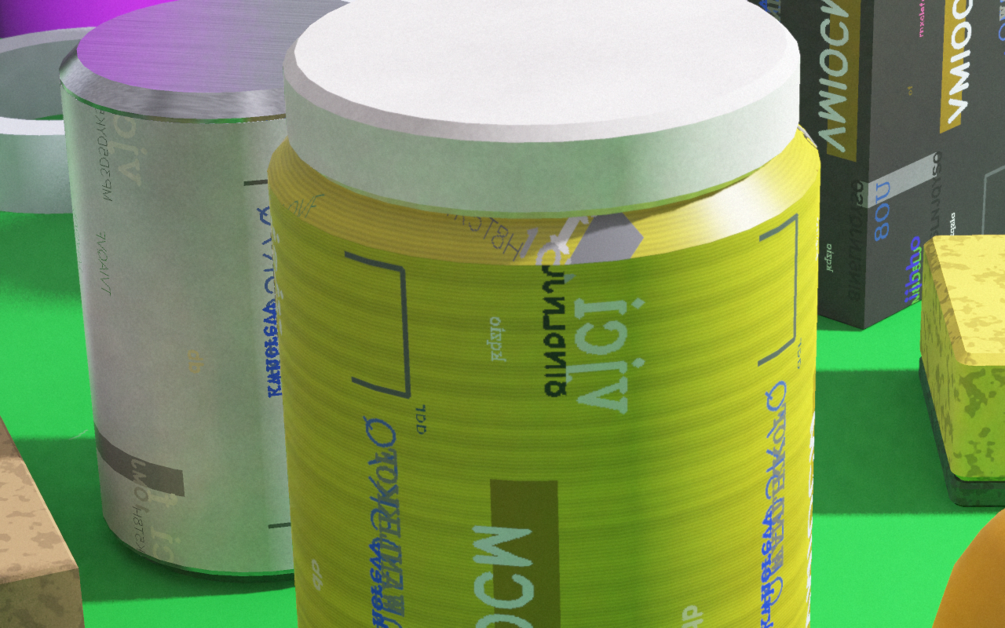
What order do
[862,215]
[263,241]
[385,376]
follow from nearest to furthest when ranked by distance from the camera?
[385,376], [263,241], [862,215]

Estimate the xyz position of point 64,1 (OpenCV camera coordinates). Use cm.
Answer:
(-15.0, -10.7, 90.7)

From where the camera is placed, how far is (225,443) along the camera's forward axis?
0.546m

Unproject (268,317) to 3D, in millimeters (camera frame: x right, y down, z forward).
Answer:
(-47, 1, 535)

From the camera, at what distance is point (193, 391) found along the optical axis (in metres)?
0.543

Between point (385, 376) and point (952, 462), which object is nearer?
point (385, 376)

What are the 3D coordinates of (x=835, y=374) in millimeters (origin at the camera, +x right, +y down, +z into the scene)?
(81, 15, 651)

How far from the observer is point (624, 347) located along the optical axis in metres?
0.399

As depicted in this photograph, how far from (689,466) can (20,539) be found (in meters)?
0.159

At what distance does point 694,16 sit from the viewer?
434 millimetres

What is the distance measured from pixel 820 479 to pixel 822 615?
0.061m

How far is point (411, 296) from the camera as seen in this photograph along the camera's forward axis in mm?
399

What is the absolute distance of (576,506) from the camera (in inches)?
16.08

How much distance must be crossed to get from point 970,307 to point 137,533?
191 mm

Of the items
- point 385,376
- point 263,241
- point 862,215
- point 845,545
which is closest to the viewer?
point 385,376

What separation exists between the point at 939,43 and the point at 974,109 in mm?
28

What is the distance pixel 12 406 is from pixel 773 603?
0.880 ft

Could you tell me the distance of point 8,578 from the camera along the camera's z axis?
1.634ft

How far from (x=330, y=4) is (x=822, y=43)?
0.142 meters

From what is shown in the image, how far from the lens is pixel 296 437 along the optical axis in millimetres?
434

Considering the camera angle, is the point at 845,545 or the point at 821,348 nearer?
the point at 845,545

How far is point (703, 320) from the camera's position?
40.3 cm
